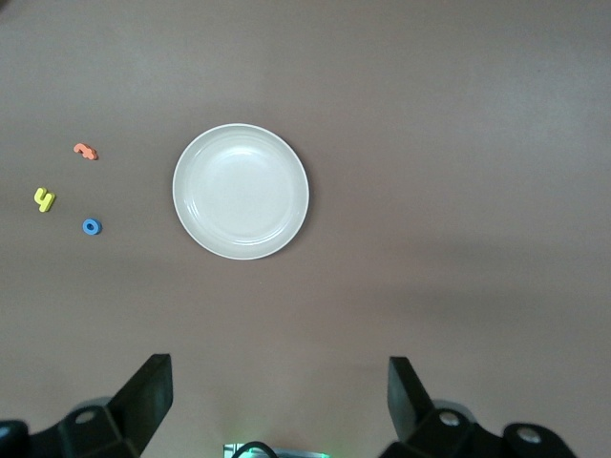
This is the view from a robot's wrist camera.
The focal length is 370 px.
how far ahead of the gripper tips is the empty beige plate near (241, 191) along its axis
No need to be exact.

0.40 meters in the pointing direction.

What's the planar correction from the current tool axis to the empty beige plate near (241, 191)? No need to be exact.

Go 0.09 meters left and 0.07 meters up.

